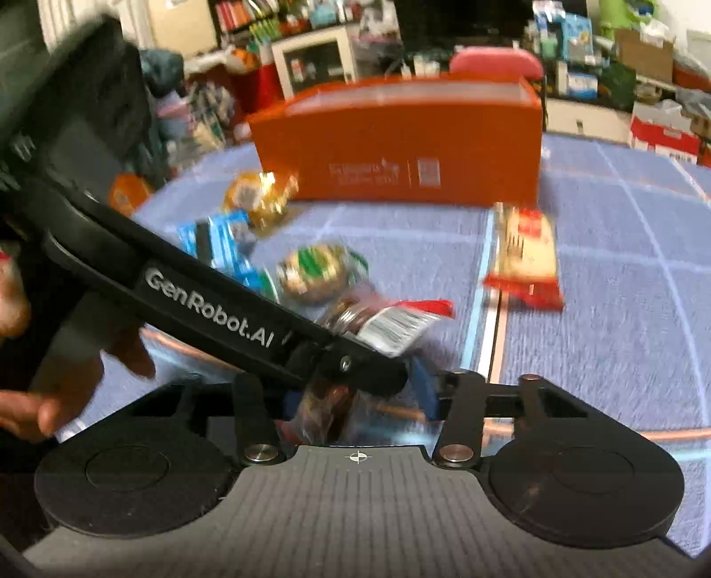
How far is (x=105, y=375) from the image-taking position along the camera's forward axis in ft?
0.707

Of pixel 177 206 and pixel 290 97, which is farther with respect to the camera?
pixel 290 97

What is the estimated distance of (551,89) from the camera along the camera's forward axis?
45.33 inches

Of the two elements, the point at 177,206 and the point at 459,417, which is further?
the point at 177,206

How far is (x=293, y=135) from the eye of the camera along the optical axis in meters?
0.310

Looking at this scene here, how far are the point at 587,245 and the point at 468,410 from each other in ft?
0.773

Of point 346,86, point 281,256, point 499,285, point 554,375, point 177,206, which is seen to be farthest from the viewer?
point 177,206

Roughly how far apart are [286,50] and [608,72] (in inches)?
65.74

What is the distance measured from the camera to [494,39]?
128.7cm

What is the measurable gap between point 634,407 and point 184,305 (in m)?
0.218

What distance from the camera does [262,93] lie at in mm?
1649

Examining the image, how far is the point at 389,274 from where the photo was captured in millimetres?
251

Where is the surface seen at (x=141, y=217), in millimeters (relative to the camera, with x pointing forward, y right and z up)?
(478, -390, 105)

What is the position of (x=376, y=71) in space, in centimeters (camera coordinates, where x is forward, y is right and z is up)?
(151.3, 6.7, 108.9)

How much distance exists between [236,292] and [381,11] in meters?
2.168

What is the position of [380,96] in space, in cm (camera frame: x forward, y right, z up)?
(41.0, 2.3, 25.1)

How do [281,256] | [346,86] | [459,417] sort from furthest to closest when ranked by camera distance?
[346,86] > [281,256] > [459,417]

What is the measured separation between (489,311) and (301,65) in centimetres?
194.8

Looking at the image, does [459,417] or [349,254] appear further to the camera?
[349,254]

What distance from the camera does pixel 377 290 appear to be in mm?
240

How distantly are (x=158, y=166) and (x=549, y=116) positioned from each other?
183.0 cm

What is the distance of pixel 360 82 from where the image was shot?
40.8 cm

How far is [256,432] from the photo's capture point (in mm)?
65
